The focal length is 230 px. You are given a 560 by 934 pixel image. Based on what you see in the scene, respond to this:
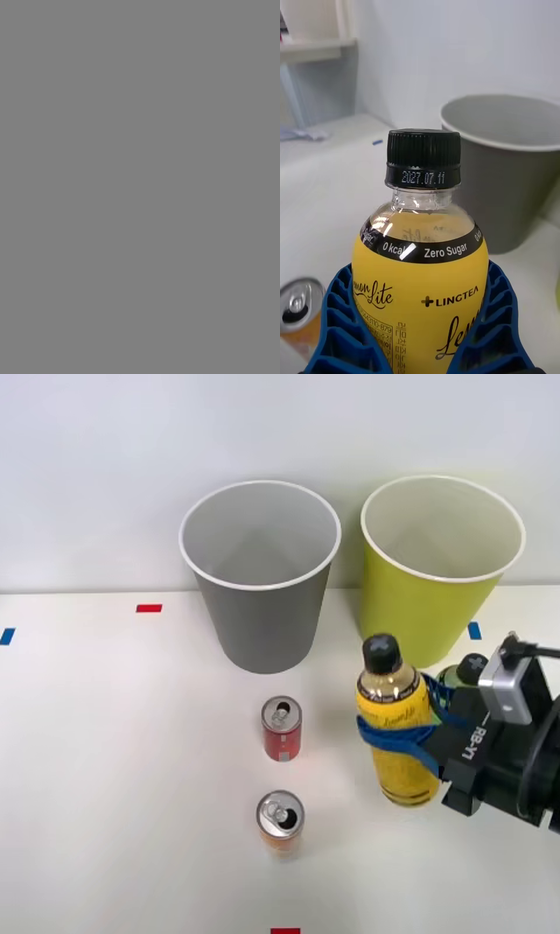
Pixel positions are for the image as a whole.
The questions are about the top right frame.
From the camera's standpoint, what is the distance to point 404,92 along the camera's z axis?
67.5 cm

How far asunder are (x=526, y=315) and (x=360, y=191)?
0.44m

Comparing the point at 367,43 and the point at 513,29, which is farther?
the point at 367,43

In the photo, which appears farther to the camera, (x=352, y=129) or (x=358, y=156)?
(x=352, y=129)

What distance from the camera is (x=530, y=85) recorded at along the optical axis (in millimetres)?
389

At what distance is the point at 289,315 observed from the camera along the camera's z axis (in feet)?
1.04

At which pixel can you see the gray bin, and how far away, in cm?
(513, 168), 28.3 cm

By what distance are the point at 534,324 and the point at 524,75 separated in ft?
1.30

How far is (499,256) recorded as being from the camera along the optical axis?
0.42m

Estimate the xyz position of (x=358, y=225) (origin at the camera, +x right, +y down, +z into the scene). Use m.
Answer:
(-0.131, 0.081, 0.492)

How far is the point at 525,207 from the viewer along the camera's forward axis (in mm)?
333

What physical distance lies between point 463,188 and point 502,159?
0.274ft

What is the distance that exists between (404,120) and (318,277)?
0.52m

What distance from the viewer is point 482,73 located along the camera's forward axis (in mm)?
452

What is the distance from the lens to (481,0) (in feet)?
1.30

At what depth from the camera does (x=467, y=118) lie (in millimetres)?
423

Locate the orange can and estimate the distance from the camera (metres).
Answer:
(301,316), 0.318 metres

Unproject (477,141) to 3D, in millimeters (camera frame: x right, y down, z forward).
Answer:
(73, -57, 286)

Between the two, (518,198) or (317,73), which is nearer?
(518,198)
